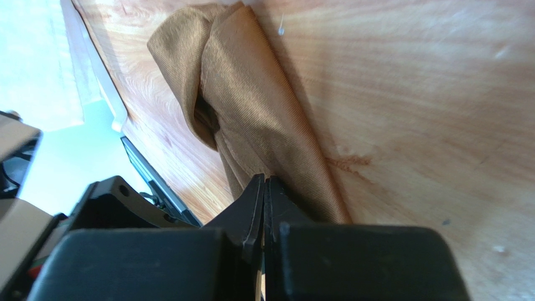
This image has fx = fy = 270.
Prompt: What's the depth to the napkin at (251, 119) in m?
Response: 0.125

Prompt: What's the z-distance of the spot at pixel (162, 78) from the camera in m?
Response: 0.246

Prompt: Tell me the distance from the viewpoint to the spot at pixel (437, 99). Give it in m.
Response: 0.073

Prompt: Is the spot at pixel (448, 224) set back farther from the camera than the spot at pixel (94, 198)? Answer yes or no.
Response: no

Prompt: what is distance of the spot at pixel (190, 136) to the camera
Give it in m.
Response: 0.252

